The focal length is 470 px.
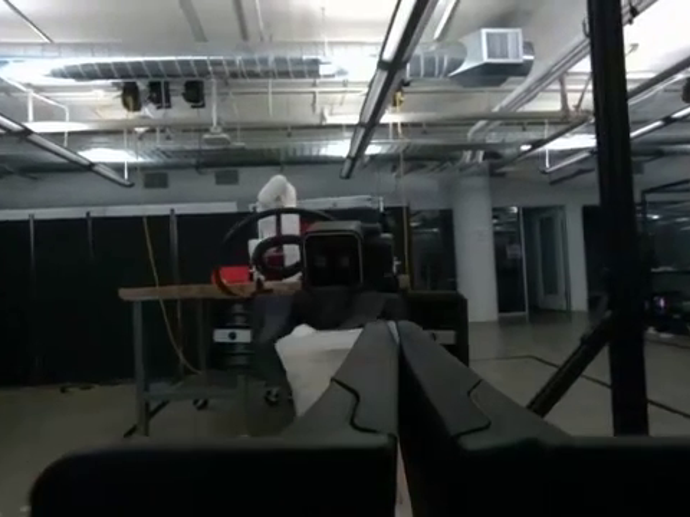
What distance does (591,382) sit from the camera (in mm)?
3799

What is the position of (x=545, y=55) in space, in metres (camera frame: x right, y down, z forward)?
(1.797, -1.823, 4.113)

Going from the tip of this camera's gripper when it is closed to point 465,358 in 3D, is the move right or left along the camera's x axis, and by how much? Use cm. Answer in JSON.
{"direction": "right", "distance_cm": 6.6}

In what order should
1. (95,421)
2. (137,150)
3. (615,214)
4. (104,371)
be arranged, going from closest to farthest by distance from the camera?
(615,214) → (95,421) → (104,371) → (137,150)

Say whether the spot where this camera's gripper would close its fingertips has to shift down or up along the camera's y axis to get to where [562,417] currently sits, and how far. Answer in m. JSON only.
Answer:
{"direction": "down", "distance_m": 1.048}

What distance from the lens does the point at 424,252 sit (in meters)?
5.513

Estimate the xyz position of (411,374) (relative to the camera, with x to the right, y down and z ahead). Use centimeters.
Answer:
(1.2, 2.0, 8.2)

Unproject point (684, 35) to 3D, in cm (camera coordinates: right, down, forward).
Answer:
(285.3, -187.7, 380.8)

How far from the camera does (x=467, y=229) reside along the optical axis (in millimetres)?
5575

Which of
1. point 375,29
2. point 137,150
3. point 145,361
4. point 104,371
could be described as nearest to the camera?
point 145,361

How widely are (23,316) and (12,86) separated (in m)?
2.057

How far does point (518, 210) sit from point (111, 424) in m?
4.764

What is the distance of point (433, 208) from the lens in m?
5.564

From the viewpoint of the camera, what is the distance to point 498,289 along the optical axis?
5534 mm

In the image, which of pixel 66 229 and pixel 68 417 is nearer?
pixel 68 417

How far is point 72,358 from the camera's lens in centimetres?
435.6

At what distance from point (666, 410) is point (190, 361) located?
11.021ft

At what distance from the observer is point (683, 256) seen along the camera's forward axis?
4.951 meters

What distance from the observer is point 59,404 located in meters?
3.896

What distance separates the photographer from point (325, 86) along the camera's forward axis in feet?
14.798

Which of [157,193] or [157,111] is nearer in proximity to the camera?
[157,111]

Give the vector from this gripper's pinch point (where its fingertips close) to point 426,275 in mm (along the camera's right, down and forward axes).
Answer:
(947, 176, 5374)

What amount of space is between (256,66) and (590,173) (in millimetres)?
4252

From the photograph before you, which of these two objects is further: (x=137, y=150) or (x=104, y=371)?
(x=137, y=150)

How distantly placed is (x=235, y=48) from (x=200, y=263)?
1986 millimetres

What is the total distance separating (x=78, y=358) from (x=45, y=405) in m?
0.570

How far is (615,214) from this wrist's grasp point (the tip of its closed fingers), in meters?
0.635
